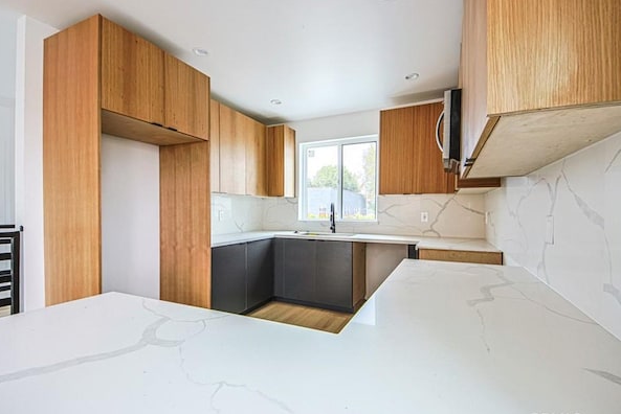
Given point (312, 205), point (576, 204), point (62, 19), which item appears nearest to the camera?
point (576, 204)

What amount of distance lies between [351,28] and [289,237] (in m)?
2.24

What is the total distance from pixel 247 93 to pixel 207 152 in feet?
3.26

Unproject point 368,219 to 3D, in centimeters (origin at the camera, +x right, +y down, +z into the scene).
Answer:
(75, 16, 359)

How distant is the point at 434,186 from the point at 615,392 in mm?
2518

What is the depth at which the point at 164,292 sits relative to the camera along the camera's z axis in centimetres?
254

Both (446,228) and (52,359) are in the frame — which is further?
(446,228)

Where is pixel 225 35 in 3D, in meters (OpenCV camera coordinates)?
(-0.60, -1.23, 1.97)

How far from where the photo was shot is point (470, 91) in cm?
96

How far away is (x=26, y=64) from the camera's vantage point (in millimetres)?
1791

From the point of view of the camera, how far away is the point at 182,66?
83.5 inches

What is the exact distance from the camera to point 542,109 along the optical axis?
0.53 meters

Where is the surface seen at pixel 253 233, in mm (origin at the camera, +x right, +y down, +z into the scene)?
(-730, 345, 3598)

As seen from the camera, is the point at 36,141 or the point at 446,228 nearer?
the point at 36,141

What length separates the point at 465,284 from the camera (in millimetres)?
1134

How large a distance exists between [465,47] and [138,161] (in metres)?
2.47

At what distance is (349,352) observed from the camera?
1.93ft

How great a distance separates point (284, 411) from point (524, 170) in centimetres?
146

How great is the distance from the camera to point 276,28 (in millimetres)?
1890

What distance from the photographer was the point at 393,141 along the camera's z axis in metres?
3.00

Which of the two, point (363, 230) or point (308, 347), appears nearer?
point (308, 347)

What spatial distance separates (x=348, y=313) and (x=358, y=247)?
74 cm

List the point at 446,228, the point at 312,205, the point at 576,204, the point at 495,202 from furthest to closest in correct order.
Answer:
1. the point at 312,205
2. the point at 446,228
3. the point at 495,202
4. the point at 576,204
